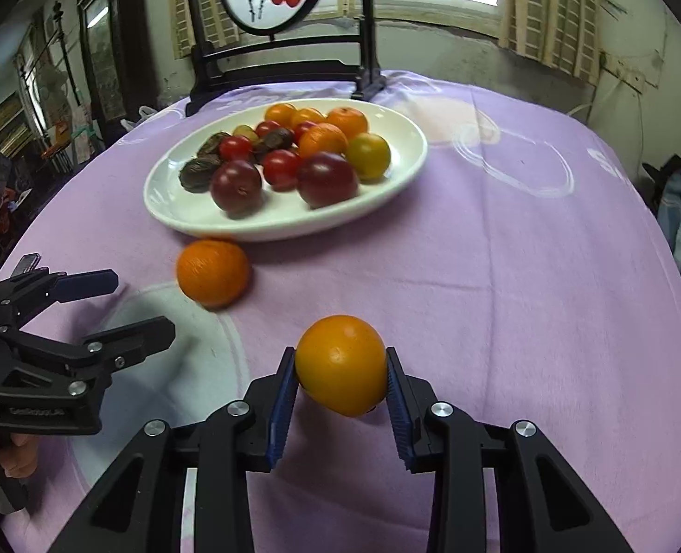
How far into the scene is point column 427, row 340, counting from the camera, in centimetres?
I'd say 14.5 centimetres.
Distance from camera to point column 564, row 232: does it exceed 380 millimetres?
no
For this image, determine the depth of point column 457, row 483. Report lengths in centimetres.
4.7 centimetres from the camera.
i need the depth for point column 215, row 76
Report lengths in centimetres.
Maybe 45.2 centimetres.
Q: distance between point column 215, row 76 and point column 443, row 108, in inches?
Around 18.3 inches, point to point.
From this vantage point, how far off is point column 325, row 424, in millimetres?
It's roughly 120 millimetres from the lens.
